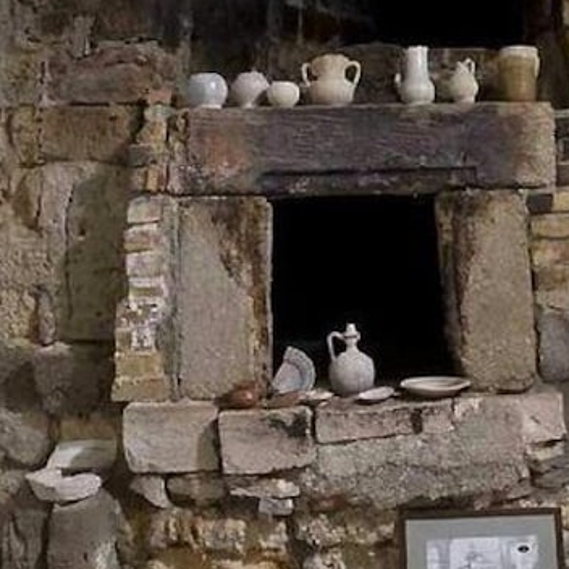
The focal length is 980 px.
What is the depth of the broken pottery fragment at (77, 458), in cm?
244.7
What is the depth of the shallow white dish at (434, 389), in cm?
238.1
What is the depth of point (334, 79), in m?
2.488
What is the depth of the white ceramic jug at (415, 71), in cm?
247.1
